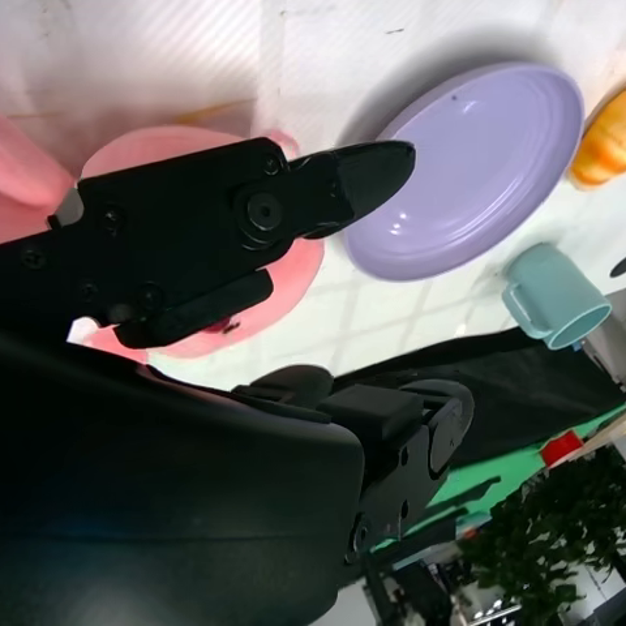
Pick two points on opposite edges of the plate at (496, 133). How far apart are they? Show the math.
Physical size ≈ 18.6 cm
Edges: (361, 268), (558, 71)
Size in pixels = √((558 − 361)² + (268 − 71)²) = 279 px
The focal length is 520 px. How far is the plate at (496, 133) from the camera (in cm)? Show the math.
Depth = focal length × physical size / size in pixels = 520 × 18.6 / 279 = 34.7 cm
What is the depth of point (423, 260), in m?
0.444
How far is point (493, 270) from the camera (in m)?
0.559
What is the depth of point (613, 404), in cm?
116.0
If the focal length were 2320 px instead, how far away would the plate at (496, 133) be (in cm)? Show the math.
Depth = focal length × physical size / size in pixels = 2320 × 18.6 / 279 = 154.7 cm
